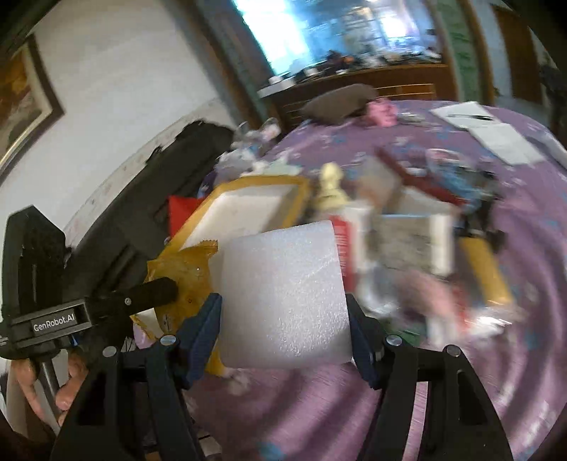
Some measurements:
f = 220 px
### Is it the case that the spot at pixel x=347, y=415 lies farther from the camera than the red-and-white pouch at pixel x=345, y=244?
No

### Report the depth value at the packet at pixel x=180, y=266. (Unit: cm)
~15.8 centimeters

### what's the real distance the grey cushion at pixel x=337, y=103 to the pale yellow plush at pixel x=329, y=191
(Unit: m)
~0.412 meters

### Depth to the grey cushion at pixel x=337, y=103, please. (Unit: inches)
~21.0 inches

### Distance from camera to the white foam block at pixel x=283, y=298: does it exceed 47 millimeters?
Yes

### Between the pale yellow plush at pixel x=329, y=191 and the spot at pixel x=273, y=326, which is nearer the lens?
The spot at pixel x=273, y=326

